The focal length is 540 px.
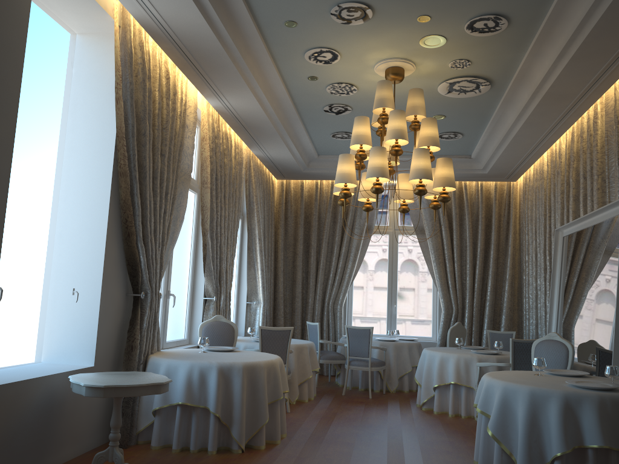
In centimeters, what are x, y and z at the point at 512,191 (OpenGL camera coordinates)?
(411, 82, -1088)

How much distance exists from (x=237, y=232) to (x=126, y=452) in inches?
171

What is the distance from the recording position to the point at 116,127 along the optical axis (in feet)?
17.1

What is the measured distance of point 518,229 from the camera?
10.9 m

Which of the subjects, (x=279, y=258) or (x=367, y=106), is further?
(x=279, y=258)

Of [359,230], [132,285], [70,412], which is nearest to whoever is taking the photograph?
[70,412]

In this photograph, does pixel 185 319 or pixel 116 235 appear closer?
pixel 116 235

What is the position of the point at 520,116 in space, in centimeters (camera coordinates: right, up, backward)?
(291, 160, -740)

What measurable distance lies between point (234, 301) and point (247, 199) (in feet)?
6.39

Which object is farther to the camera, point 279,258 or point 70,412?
point 279,258

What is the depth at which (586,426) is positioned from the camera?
414 cm

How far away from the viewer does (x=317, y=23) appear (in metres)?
5.57

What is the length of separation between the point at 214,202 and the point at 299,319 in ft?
13.7

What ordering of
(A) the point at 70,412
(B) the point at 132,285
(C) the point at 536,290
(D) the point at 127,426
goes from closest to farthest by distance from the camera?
(A) the point at 70,412
(D) the point at 127,426
(B) the point at 132,285
(C) the point at 536,290

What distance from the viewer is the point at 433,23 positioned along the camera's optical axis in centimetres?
549

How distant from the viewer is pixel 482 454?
15.7ft

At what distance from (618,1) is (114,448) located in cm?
554

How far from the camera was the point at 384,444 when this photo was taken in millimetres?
5618

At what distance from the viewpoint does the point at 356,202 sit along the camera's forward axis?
1131 cm

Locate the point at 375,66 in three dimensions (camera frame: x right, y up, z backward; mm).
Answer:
(791, 2001, -6463)

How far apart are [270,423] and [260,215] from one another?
197 inches

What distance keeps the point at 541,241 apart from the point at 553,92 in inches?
141

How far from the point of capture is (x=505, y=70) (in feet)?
21.3
